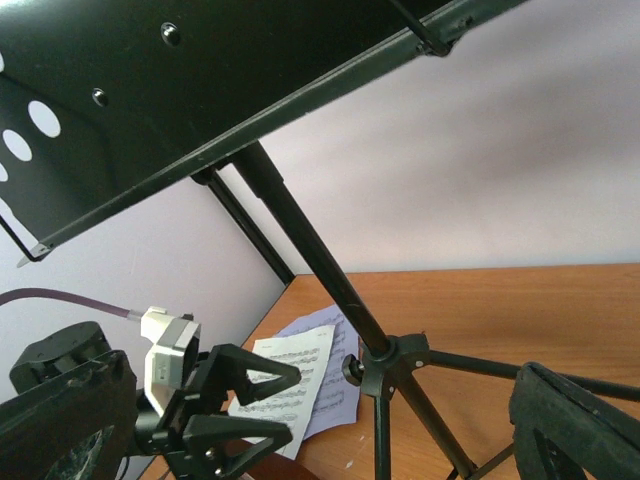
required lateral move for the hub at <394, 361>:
right
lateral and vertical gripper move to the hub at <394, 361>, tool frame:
right by 5.7 cm; down by 16.3 cm
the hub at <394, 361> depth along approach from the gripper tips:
16.6 cm
